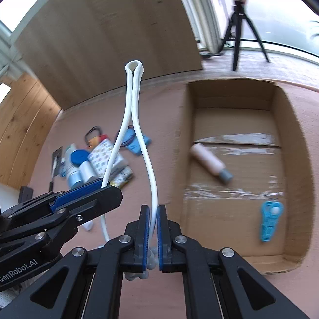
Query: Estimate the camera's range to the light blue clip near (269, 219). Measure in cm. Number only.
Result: 13.1
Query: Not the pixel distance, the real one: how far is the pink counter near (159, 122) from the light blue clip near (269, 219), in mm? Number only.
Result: 247
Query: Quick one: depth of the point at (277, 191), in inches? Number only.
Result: 6.3
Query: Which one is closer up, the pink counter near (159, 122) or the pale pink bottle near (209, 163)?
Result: pale pink bottle
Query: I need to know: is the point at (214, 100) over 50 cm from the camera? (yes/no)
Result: no
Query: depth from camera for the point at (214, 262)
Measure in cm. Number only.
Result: 5.9
